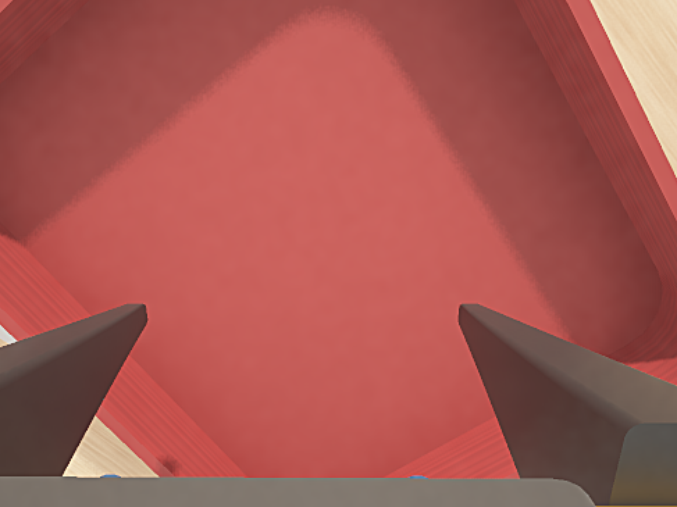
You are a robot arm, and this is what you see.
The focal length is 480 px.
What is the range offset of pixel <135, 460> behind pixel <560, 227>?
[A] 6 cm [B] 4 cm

B

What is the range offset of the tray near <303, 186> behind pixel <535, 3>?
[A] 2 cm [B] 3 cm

B

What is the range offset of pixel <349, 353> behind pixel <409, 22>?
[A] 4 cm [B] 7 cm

A

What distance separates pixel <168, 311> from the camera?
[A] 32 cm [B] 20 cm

B

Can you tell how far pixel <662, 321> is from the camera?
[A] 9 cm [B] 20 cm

B

